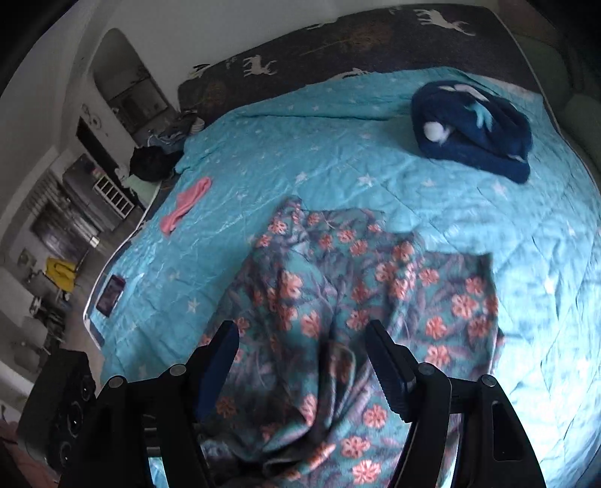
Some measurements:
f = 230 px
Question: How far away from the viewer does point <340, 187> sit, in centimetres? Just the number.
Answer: 31.5

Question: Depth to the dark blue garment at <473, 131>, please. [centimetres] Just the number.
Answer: 20.6

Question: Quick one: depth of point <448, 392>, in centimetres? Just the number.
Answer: 5.6

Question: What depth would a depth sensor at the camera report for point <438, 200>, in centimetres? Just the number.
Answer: 23.8

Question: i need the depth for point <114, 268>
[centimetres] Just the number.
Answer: 79.0

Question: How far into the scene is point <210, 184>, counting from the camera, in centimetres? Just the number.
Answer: 54.5

